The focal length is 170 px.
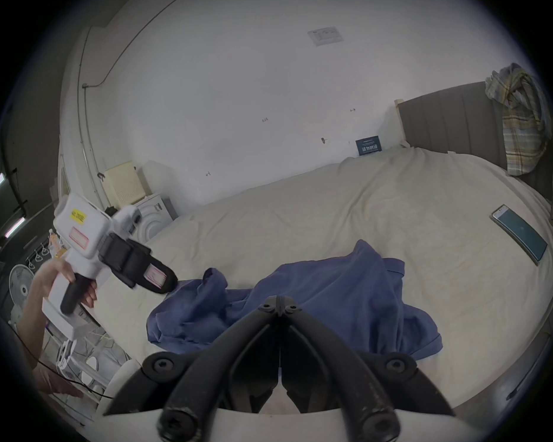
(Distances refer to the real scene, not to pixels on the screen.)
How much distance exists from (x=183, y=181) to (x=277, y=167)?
943 mm

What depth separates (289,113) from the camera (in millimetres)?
1021

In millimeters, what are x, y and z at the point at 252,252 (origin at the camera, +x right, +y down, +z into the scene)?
(-58, 77, 401)

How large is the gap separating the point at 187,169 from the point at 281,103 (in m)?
1.016

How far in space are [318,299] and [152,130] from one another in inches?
79.37

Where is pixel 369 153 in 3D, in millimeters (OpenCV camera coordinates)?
(652, -481, 1012)

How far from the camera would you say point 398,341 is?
0.334 feet

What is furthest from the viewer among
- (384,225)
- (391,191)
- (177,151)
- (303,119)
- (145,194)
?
(145,194)

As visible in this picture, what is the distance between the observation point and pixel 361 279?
0.523 feet

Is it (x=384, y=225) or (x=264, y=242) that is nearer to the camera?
(x=384, y=225)

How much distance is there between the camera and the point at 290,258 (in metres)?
0.327

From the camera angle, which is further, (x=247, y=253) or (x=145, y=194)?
(x=145, y=194)

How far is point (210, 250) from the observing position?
49.4cm

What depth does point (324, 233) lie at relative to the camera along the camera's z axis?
35.5cm

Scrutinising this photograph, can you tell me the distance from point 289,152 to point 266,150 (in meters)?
0.177

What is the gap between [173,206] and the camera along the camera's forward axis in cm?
162.9

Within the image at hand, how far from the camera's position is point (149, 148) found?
4.480 ft

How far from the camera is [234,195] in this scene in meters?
1.221

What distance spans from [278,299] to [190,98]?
165.2 cm

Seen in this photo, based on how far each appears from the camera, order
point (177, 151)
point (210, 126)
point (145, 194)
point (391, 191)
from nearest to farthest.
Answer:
point (391, 191), point (210, 126), point (177, 151), point (145, 194)

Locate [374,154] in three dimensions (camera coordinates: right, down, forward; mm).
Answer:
(625, -430, 899)

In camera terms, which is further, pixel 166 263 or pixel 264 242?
pixel 166 263

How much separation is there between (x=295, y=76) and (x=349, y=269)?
127.9 centimetres
